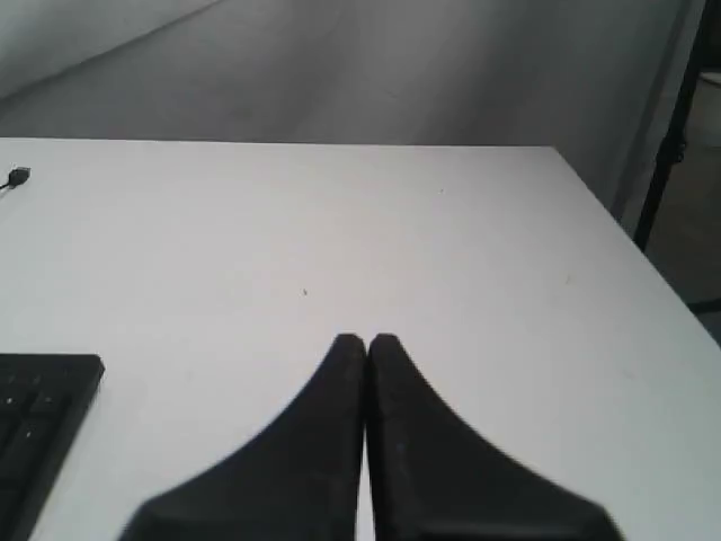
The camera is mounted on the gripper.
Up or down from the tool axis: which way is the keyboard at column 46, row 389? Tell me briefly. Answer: Go down.
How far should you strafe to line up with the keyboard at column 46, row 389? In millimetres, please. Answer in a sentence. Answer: Taken left-right from the claw, the keyboard at column 46, row 389 is located 168 millimetres to the left.
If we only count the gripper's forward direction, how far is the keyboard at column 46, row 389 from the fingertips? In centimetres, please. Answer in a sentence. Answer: To be level with the keyboard at column 46, row 389, the gripper must still advance 15.8 centimetres.
